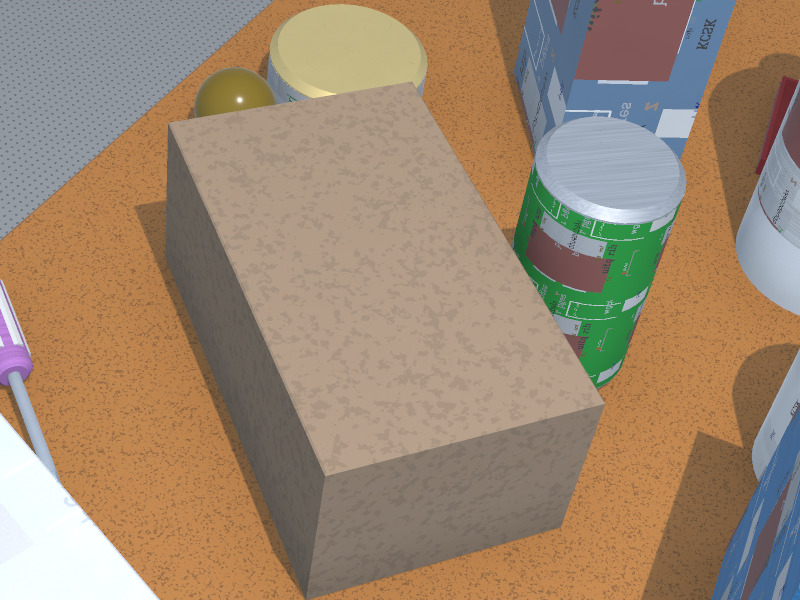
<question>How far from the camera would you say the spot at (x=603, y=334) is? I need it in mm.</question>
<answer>700</answer>
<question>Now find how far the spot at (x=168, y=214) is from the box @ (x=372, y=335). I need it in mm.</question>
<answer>156</answer>
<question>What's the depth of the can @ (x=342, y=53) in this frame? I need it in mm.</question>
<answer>827</answer>
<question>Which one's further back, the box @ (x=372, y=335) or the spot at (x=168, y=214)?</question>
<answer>spot at (x=168, y=214)</answer>
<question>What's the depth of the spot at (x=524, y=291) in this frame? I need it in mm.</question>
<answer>651</answer>
